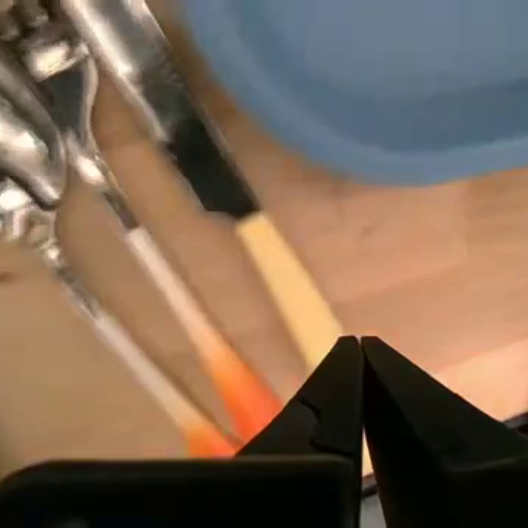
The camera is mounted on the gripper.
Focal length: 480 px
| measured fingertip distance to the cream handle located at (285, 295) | 48 millimeters |
